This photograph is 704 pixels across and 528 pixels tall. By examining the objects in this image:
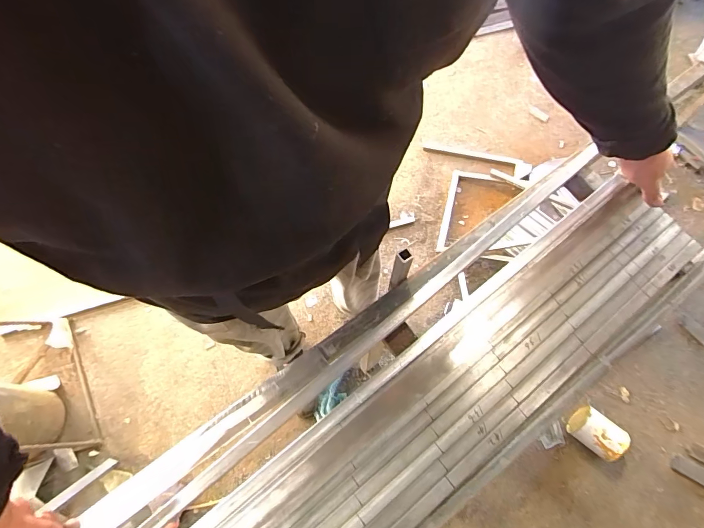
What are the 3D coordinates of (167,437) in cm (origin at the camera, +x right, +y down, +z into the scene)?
(-55.6, 53.0, 119.3)

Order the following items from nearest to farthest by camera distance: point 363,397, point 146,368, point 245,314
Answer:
point 245,314
point 363,397
point 146,368

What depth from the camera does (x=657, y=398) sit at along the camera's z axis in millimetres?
1113

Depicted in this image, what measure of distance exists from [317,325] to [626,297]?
905 mm

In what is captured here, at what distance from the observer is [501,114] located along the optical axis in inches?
58.55

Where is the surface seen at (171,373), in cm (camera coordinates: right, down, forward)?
(-56.0, 34.5, 124.1)

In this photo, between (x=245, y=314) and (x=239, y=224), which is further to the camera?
(x=245, y=314)

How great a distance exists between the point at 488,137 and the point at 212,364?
1.273 meters

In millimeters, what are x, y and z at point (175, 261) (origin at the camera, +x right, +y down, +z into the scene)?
(-120, -1, 276)

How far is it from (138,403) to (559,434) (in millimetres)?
1291

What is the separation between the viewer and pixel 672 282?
1.938 feet

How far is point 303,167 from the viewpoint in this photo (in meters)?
0.241

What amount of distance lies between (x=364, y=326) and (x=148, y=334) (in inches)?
38.78

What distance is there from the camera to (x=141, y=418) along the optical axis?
3.980 ft

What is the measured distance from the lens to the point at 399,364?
55.6 cm

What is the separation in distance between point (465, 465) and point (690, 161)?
138.9 cm

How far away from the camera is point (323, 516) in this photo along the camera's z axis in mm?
492

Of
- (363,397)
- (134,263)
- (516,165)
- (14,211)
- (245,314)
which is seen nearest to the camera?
(14,211)

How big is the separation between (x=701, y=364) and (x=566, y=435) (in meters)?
0.487

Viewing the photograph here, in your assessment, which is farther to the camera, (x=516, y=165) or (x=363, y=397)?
(x=516, y=165)

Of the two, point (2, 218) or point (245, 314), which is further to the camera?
point (245, 314)

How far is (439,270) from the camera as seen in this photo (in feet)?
2.058

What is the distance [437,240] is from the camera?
52.79 inches
